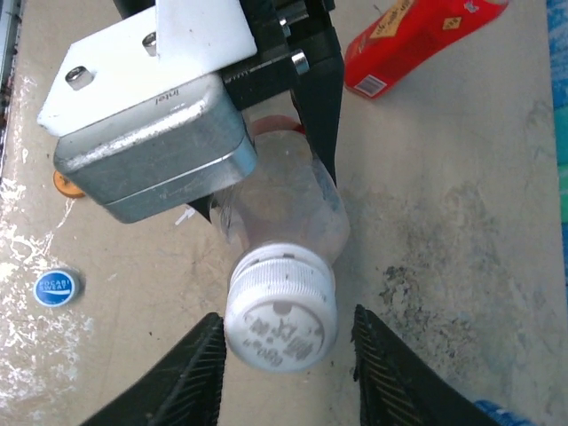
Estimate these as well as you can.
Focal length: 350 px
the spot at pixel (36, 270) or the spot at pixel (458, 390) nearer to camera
The spot at pixel (36, 270) is the nearer one.
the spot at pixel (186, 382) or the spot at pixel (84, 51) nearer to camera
The spot at pixel (186, 382) is the nearer one.
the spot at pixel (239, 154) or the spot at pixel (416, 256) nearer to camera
The spot at pixel (239, 154) is the nearer one.
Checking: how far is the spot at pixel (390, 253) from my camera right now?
Somewhere near 40.9 centimeters.
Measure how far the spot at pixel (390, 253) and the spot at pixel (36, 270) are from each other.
My estimate is 35.1 centimeters.
